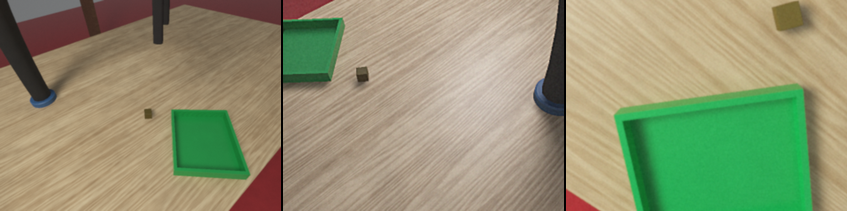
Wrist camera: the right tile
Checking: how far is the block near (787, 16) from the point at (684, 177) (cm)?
About 21.0 centimeters.
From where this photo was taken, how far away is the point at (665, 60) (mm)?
About 373 millimeters.
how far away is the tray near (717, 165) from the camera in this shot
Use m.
About 0.401 meters.
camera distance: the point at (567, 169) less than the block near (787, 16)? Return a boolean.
False
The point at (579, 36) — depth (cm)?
About 37.0 centimeters.
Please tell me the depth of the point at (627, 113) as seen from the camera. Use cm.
About 36.2 centimeters.
